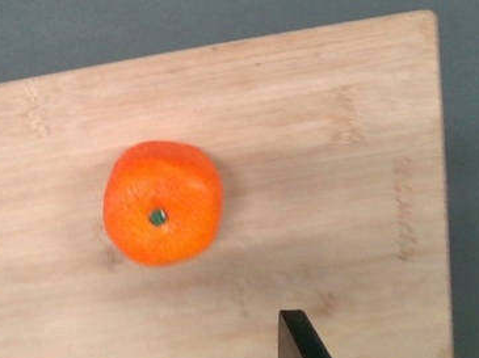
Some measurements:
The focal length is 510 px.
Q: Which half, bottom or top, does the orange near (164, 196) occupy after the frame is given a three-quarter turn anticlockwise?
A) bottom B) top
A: B
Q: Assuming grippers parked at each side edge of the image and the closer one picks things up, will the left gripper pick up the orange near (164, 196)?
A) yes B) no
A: A
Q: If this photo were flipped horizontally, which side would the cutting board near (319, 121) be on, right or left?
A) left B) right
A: A
